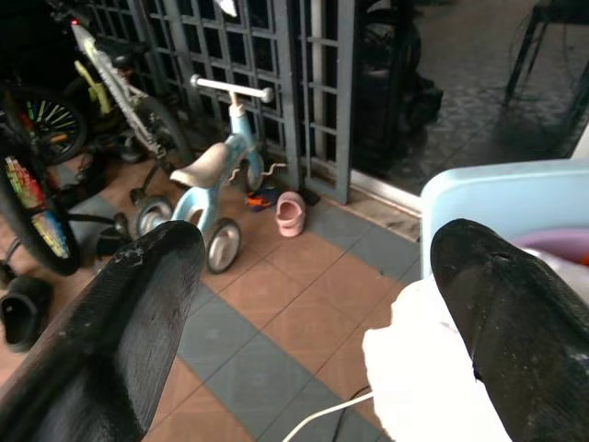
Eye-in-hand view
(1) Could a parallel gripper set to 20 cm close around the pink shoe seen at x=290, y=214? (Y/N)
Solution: Y
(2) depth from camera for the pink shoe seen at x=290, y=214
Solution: approx. 121.3 cm
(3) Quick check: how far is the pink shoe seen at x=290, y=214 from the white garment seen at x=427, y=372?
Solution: approx. 93.7 cm
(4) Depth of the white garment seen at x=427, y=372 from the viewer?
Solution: approx. 29.5 cm
